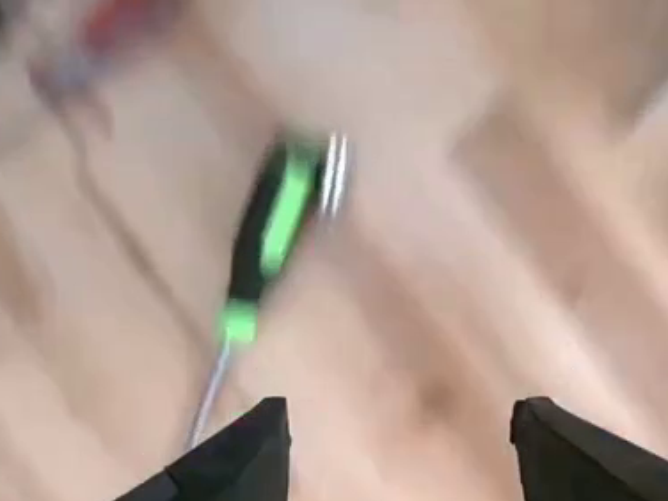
forward gap from the jaw tips along the approach axis to the green-and-black screwdriver at (301, 180)	19.9 cm
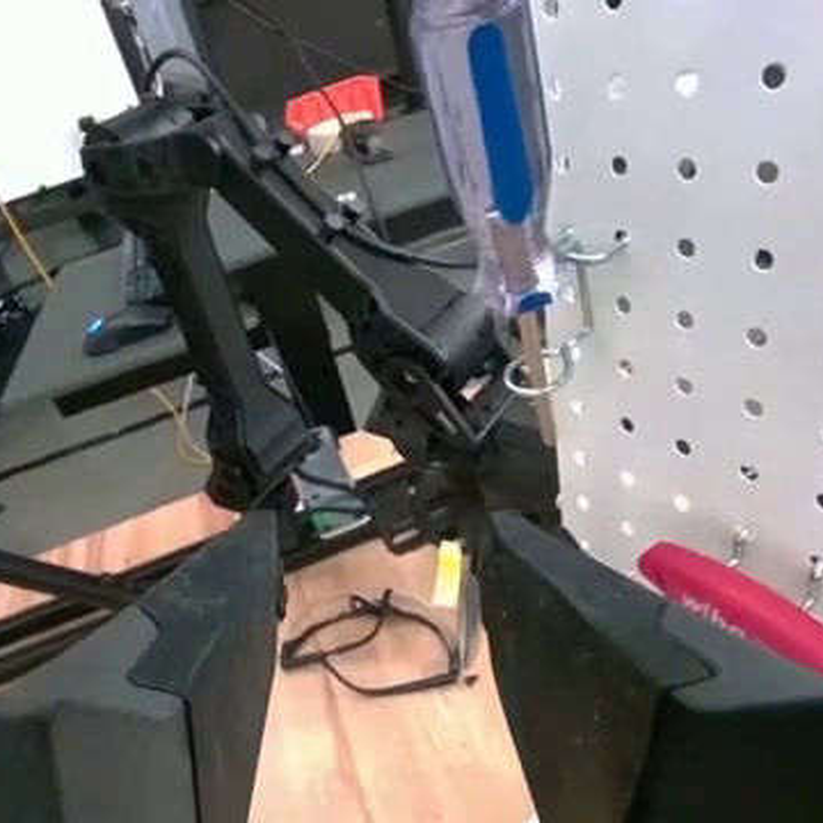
forward gap from the jaw tips along the approach axis to the red handle at (700, 584)	13.1 cm
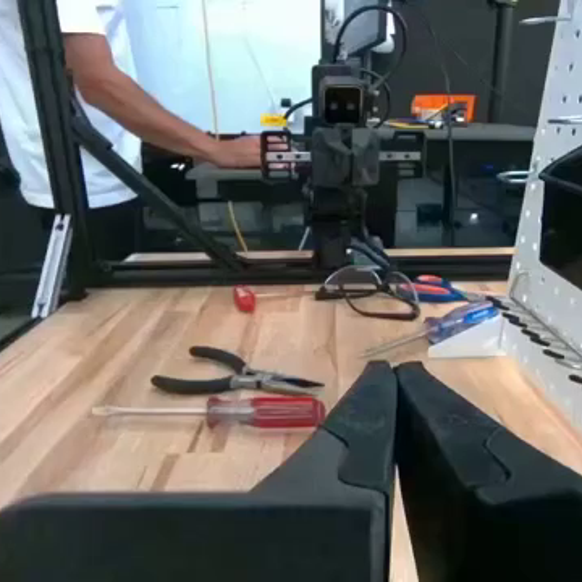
forward gap from the jaw tips along the approach axis to the red screwdriver at (267, 411)	26.5 cm
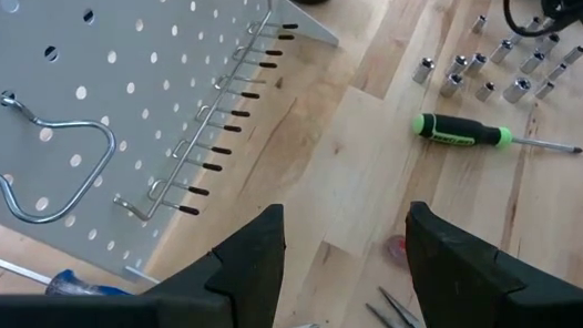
forward gap from the jaw tips along the approach axis to the blue screwdriver at (64, 285)	13.2 cm
